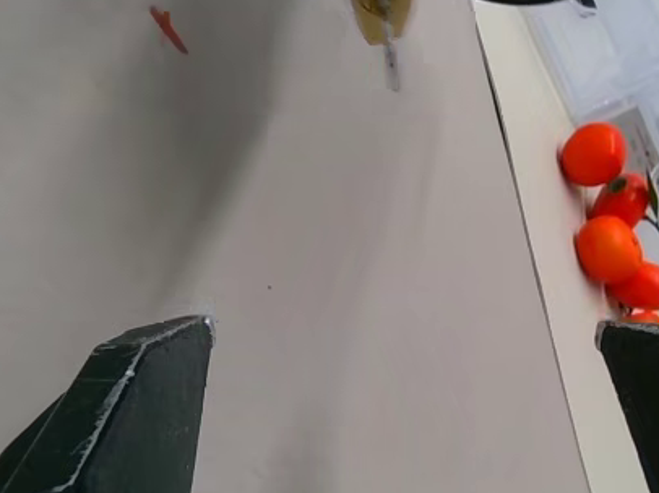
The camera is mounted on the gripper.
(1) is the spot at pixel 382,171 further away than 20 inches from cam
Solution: Nope.
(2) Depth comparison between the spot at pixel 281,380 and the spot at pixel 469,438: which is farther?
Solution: The spot at pixel 469,438.
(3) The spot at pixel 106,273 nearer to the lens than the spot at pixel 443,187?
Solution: Yep.
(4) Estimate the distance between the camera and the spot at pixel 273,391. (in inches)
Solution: 6.4 inches.
